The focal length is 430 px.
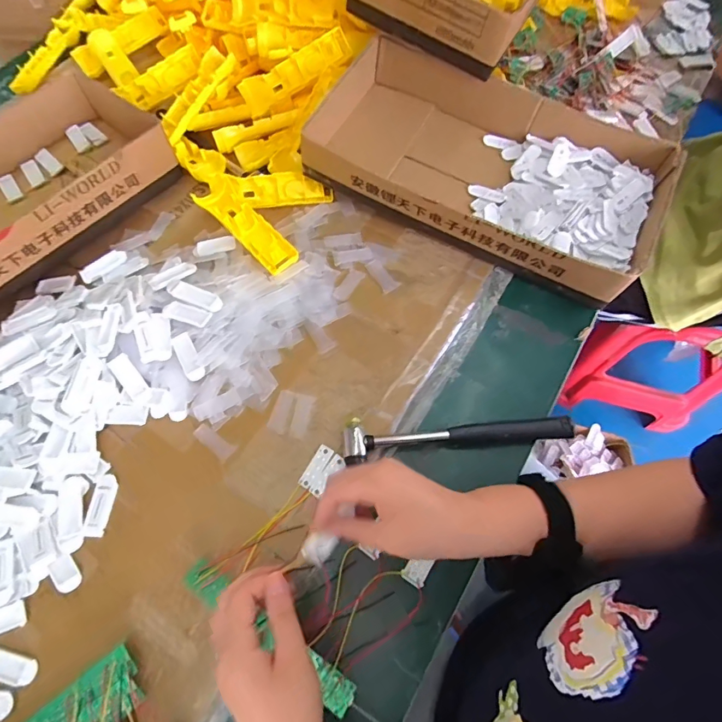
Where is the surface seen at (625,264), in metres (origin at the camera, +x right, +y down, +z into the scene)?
(0.294, -0.108, 0.476)

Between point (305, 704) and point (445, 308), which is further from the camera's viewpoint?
point (445, 308)

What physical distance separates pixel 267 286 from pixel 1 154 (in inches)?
18.24

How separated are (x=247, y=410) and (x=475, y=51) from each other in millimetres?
509

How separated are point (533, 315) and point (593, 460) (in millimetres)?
784

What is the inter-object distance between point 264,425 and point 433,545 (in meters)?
0.222

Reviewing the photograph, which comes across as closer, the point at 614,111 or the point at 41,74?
the point at 614,111

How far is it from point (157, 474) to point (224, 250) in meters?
0.289

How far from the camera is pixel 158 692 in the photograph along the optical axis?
36.8cm

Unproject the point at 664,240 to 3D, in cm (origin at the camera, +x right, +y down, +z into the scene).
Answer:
(51.1, -20.4, 72.3)

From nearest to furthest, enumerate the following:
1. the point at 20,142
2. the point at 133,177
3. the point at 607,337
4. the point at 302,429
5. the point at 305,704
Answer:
1. the point at 305,704
2. the point at 302,429
3. the point at 133,177
4. the point at 20,142
5. the point at 607,337

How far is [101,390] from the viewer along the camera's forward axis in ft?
1.530

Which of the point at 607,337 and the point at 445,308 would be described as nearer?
the point at 445,308

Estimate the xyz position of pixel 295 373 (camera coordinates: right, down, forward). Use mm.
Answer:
(-74, 14, 485)

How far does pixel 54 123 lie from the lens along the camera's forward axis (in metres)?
0.640

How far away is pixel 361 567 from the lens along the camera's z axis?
16.04 inches

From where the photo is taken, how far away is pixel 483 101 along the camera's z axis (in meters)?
0.583

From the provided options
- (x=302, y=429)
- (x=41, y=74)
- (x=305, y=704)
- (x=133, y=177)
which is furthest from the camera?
(x=41, y=74)

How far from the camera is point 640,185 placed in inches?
20.48

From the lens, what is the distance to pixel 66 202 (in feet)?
1.706

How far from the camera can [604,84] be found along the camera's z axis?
63.0cm

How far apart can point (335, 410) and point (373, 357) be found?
0.076 metres

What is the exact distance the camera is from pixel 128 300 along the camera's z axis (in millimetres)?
491
